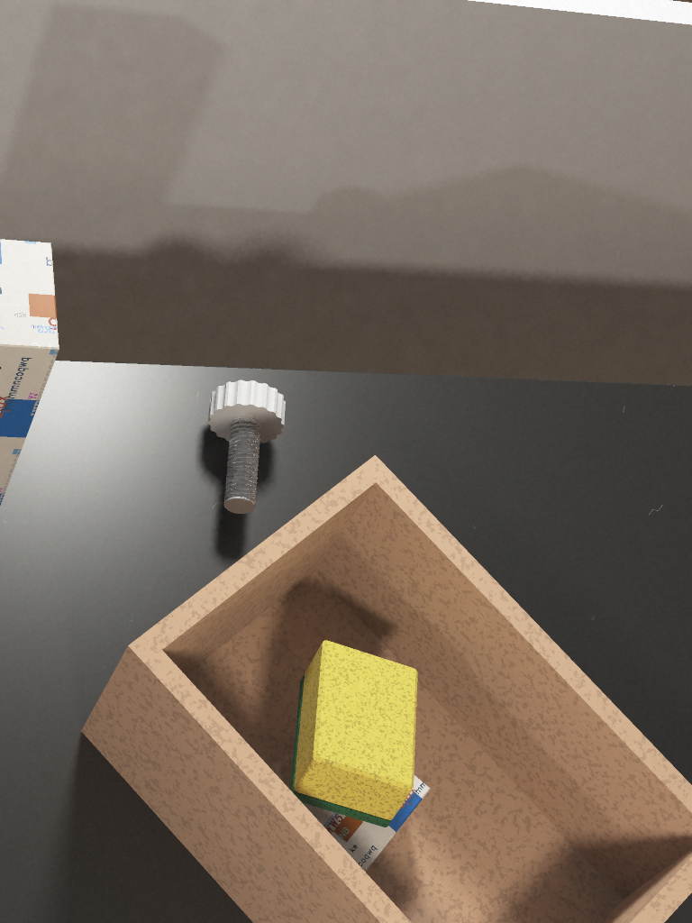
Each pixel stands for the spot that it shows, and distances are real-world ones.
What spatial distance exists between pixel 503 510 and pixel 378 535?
16.5 cm

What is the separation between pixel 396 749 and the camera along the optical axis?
113.7cm

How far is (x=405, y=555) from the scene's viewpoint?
1.206 meters

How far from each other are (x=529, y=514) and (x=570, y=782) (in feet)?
0.705

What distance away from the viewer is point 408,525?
118.9 centimetres

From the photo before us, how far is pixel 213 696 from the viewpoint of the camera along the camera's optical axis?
4.000 ft

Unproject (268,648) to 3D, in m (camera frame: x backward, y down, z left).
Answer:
(-1.246, 0.113, 0.047)

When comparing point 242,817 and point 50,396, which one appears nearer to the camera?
point 242,817

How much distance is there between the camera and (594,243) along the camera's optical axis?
1629 mm

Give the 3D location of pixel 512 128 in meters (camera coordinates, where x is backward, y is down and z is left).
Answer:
(-1.477, -0.239, -0.120)

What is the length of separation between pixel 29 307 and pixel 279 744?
1.018ft

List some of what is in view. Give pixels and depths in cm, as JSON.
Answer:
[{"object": "bolt", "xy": [244, 433], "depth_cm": 128.3}]

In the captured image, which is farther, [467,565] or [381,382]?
[381,382]

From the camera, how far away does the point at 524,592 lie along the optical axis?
1329 millimetres

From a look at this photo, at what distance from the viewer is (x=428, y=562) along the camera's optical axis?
119.4 centimetres

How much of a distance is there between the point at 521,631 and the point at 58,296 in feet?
1.861

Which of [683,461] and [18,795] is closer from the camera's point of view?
[18,795]

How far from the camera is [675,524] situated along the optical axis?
139.6cm
